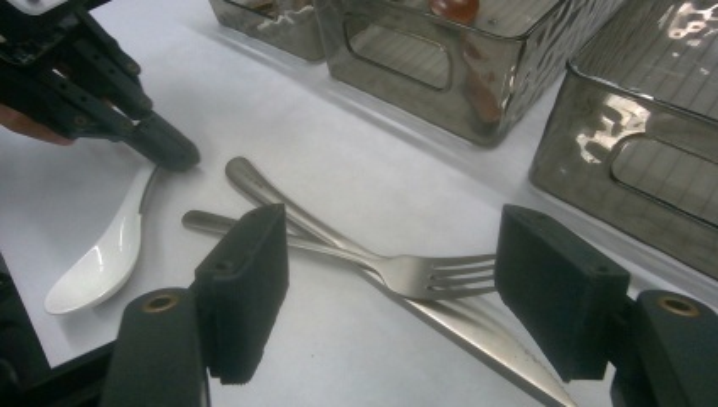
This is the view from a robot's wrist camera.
Query: Is the steel fork at (397,268) more in the foreground than the spot at (210,27)?
Result: yes
Query: Is the spot at (483,95) more in the foreground than the spot at (495,309)?
Result: no
Query: Is the spot at (347,56) more in the foreground than the steel knife at (356,246)?
Result: no
Query: Is the spot at (706,263) more in the foreground than the spot at (122,22)?
Result: yes
